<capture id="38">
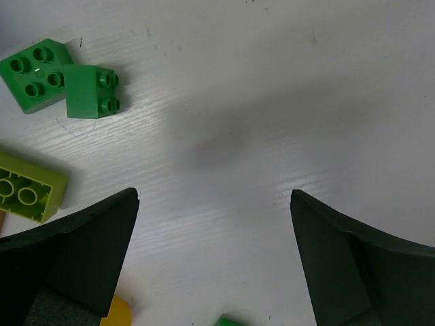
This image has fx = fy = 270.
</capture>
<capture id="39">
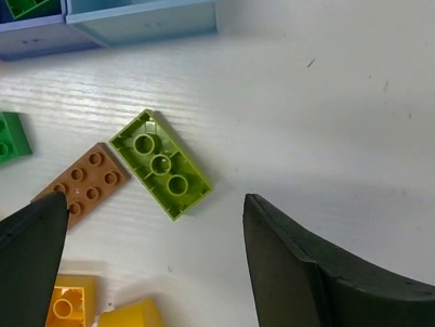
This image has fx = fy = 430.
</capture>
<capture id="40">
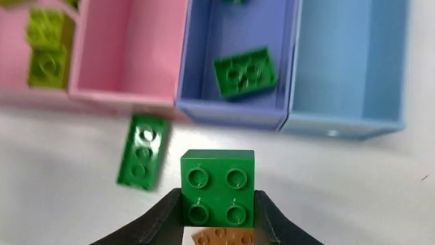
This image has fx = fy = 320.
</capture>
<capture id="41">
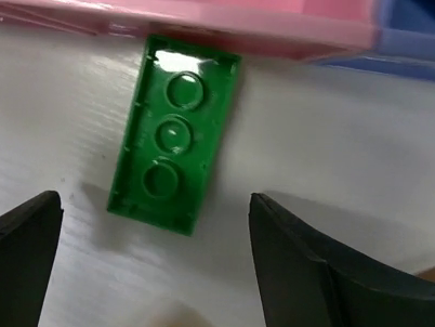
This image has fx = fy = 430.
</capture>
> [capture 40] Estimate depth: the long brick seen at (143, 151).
Depth: 27.3 cm.
